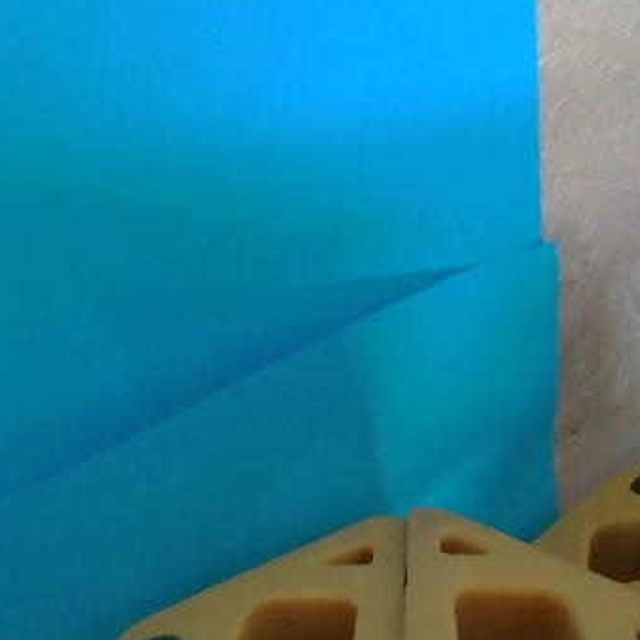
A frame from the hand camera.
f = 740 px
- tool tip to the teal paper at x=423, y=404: 0.7 in
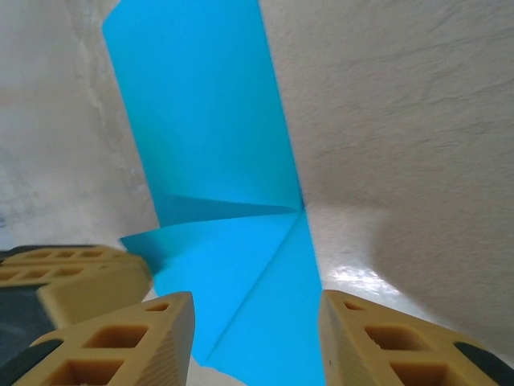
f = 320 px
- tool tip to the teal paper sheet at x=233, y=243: 1.9 in
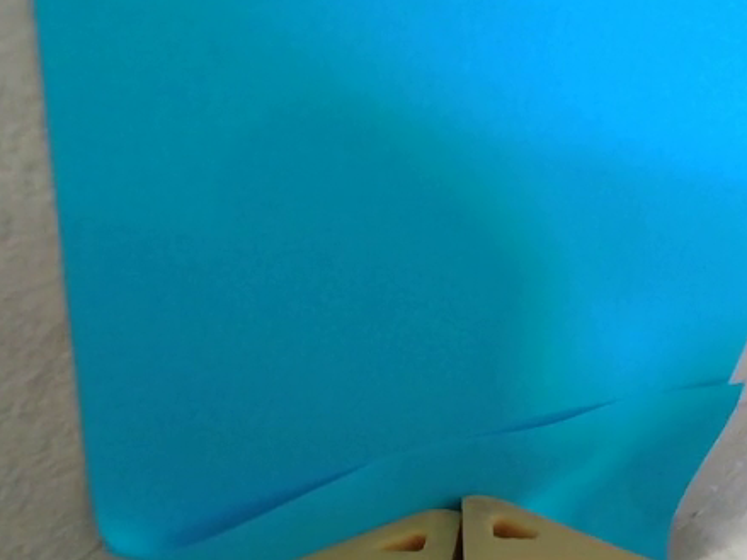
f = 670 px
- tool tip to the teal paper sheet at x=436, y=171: 2.1 in
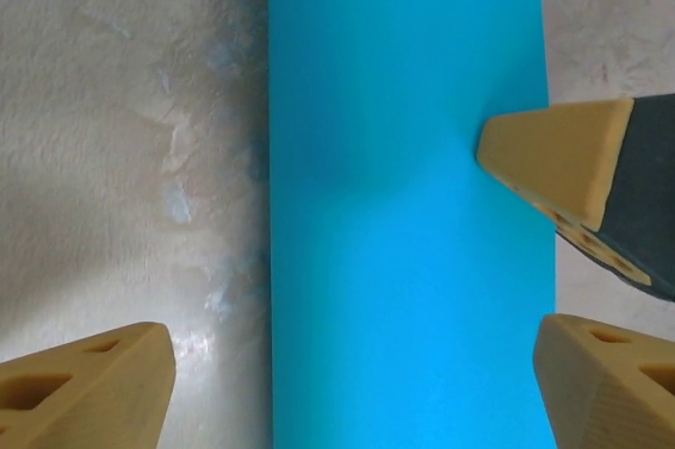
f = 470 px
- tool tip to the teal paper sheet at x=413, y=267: 1.6 in
